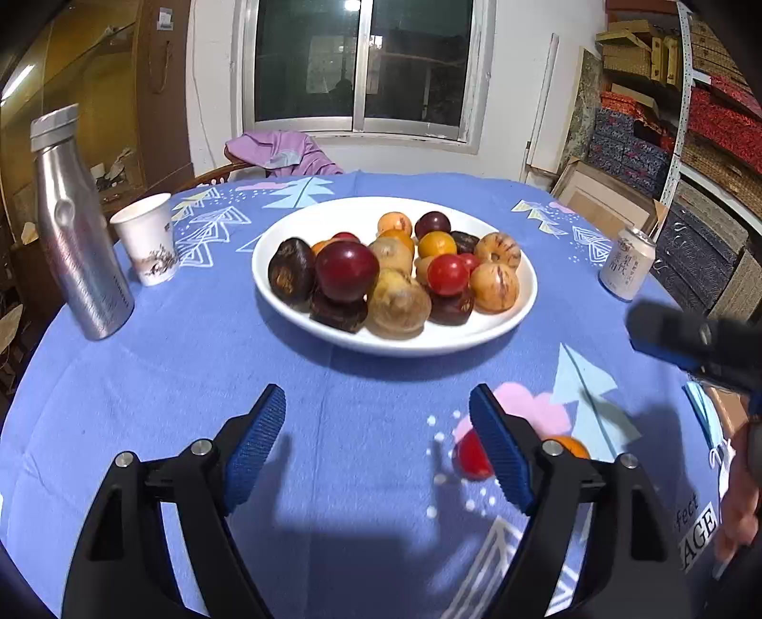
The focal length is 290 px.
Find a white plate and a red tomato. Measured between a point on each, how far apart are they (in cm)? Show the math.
White plate: pixel (355, 215), depth ≈ 33.3 cm
Red tomato: pixel (448, 274), depth ≈ 19.3 cm
Difference across the image ≈ 11.5 cm
Depth difference = 33.3 - 19.3 = 14.0 cm
Total distance = sqrt(difference across the image^2 + depth difference^2) = sqrt(11.5^2 + 14.0^2) = 18.1 cm
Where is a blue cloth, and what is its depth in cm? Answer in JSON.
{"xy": [358, 519], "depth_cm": 12.1}
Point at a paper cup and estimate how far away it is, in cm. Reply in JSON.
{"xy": [144, 224], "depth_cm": 20.6}
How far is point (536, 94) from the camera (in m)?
0.982
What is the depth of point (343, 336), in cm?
16.4
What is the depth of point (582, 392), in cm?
18.4
